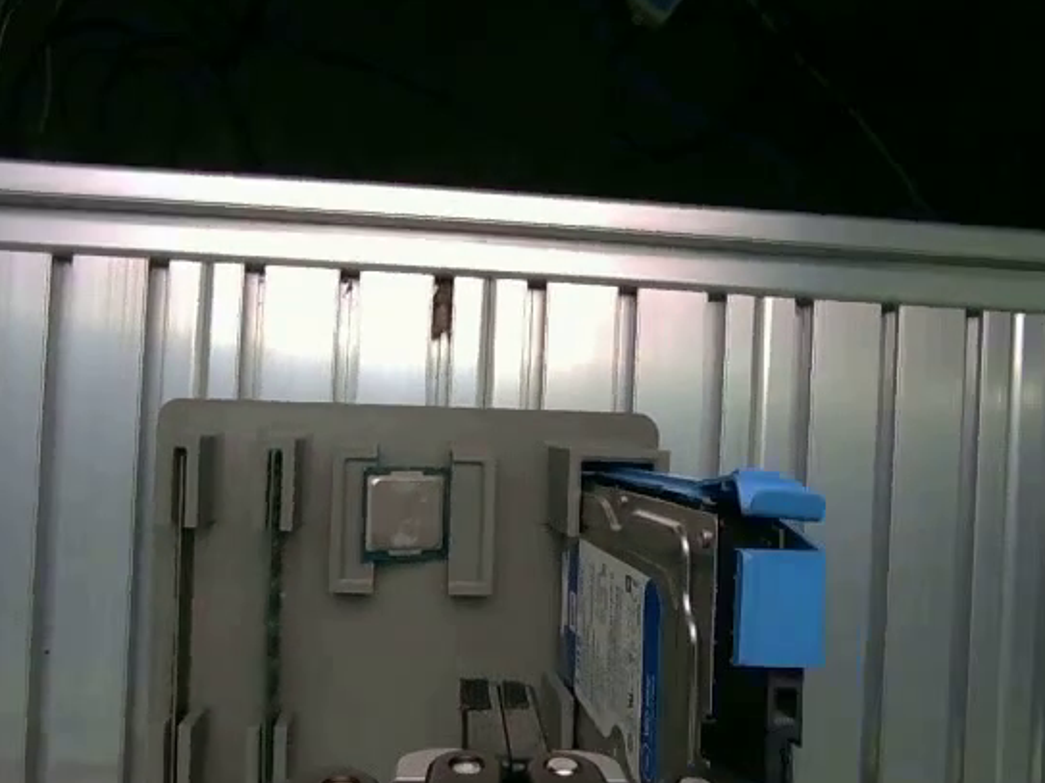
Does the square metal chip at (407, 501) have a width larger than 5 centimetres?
no

